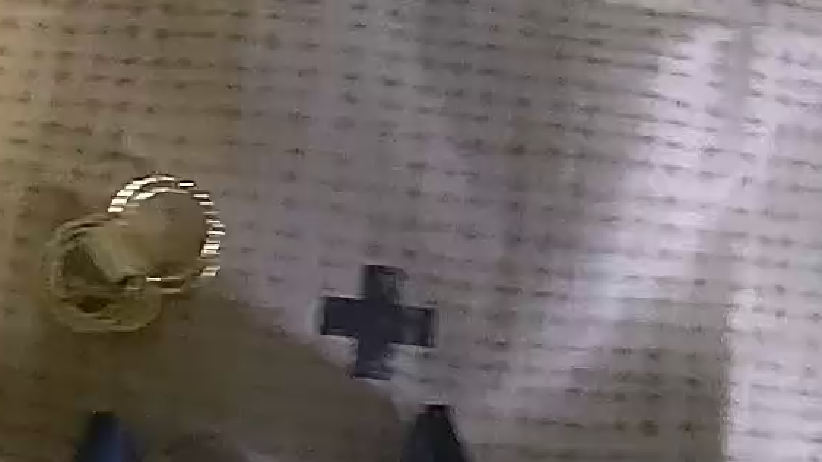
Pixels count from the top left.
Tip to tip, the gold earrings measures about 27 millimeters.
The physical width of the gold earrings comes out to 17 millimeters.
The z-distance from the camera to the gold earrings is 126 millimeters.
